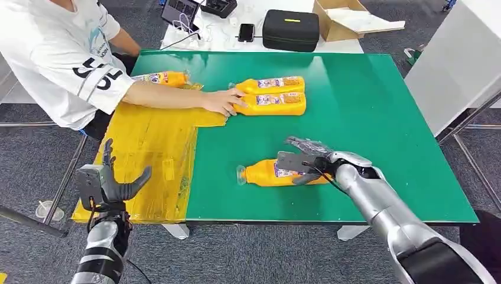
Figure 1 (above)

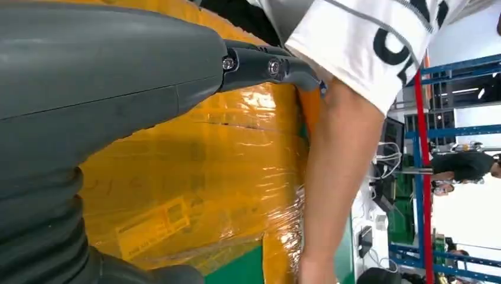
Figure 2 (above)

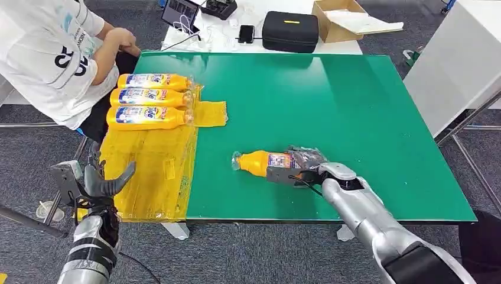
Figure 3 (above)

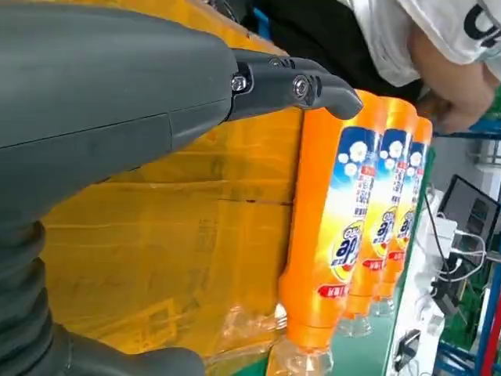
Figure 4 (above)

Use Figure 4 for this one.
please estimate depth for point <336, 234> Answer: Depth: 33.3 cm.
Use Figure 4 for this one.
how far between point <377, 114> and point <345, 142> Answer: approx 4.5 cm
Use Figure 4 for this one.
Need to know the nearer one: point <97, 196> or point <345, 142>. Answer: Point <97, 196> is the nearer one.
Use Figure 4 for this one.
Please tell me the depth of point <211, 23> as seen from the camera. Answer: Roughly 26.0 cm.
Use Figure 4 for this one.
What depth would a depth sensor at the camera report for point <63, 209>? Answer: 20.4 cm.
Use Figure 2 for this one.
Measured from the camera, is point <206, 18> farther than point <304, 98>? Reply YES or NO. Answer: NO
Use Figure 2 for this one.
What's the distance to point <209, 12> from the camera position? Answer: About 32.9 cm.
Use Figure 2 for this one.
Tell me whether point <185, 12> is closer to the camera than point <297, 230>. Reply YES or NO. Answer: YES
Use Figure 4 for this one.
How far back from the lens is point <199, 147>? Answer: Somewhere near 27.0 cm.
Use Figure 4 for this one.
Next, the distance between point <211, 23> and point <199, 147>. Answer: About 9.5 cm, straight-line.
